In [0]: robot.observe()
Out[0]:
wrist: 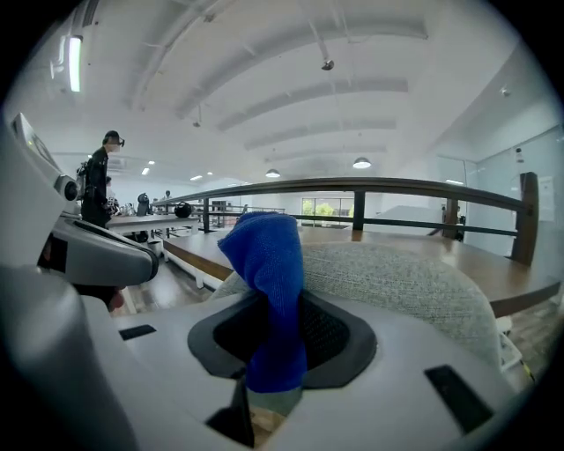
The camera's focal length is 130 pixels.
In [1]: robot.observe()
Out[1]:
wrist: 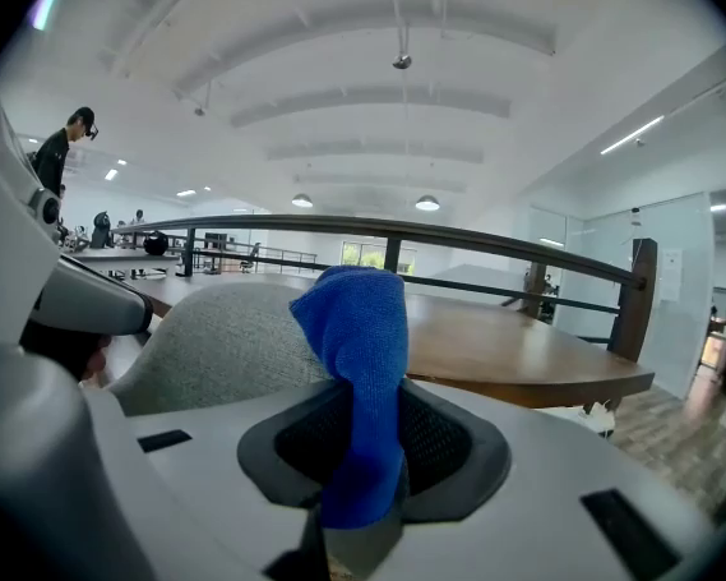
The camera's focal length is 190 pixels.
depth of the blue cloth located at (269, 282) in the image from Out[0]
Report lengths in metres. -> 0.09 meters.
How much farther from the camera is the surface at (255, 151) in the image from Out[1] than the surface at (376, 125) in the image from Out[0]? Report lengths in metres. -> 1.06 meters.
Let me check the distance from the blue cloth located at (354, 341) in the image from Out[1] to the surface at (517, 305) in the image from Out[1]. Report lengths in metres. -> 2.63 meters.
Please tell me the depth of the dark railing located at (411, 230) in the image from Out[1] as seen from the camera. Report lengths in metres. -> 0.75 meters.
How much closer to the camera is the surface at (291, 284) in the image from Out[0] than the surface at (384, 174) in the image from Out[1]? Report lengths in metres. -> 4.53 meters.
